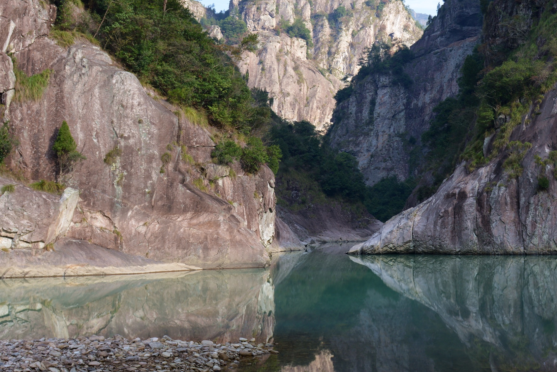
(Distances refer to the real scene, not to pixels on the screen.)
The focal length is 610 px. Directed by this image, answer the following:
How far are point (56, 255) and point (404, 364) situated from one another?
1734 centimetres

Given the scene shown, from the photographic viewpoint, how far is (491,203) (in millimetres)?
35420

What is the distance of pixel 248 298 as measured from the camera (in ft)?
61.4

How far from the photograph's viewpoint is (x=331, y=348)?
11725 millimetres

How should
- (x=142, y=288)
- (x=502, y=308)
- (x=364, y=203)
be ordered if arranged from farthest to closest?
(x=364, y=203) > (x=142, y=288) > (x=502, y=308)

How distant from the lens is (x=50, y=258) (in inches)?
950

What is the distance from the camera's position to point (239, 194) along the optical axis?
104 ft

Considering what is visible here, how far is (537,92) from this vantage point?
120ft

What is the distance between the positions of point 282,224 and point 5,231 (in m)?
28.0

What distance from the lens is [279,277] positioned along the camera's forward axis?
2594 centimetres

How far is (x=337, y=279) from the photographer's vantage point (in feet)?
83.3

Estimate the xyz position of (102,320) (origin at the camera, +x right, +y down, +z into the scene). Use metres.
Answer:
(-3.86, 2.96, 14.86)

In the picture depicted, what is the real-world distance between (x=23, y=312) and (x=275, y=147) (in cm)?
2247

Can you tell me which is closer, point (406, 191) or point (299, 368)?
point (299, 368)

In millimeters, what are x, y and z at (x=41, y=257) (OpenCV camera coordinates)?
(-8409, 2477, 24001)

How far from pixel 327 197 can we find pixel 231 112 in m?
31.7

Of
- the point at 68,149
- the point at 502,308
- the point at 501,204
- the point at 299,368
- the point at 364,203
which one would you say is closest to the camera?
the point at 299,368

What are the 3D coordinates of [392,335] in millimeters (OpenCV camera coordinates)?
(2418, 3107, 12882)

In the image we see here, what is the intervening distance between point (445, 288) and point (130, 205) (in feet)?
44.7

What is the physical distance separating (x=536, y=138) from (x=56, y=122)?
26.2 metres

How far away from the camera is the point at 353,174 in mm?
65968

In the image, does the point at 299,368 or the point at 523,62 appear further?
the point at 523,62

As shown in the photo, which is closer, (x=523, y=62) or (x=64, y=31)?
(x=64, y=31)
